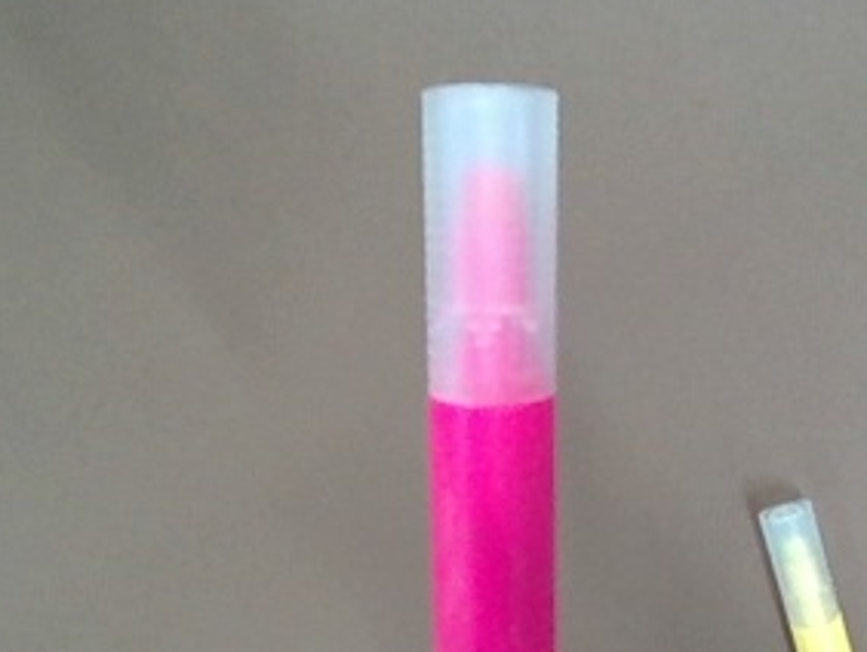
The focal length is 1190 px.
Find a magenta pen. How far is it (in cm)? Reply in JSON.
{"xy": [490, 130], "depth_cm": 12.4}
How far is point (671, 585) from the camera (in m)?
0.35
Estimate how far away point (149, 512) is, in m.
0.36
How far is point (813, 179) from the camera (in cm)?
32.2
